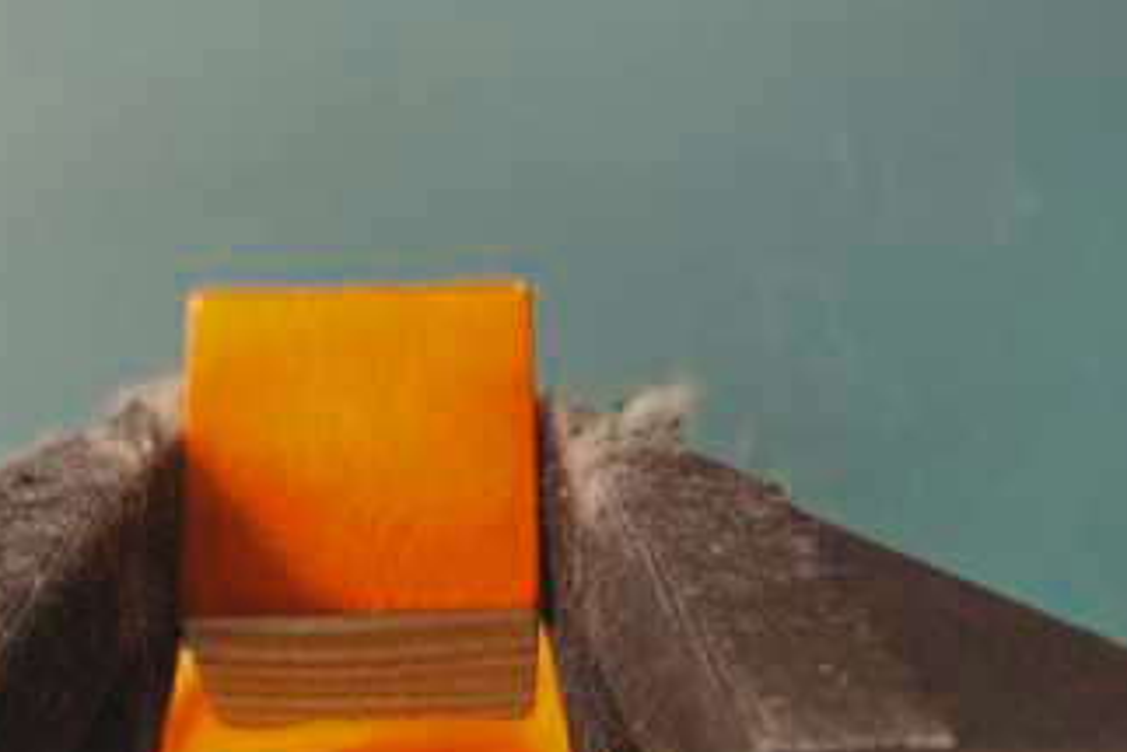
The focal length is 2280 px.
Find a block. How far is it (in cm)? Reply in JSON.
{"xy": [355, 417], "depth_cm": 16.0}
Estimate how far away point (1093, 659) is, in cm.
10.5
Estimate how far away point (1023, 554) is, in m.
0.32
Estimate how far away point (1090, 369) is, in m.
0.33
